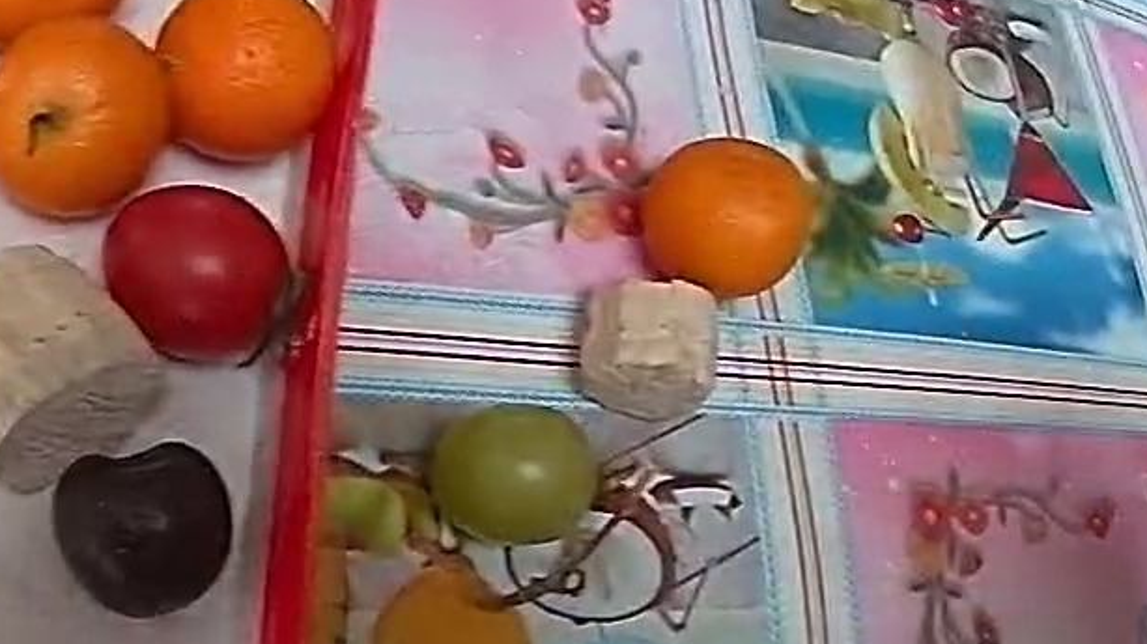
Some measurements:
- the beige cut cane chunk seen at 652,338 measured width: 2.5 centimeters.
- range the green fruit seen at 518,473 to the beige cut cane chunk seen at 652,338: 3.8 centimeters.
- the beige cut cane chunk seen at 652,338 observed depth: 21.1 centimeters.
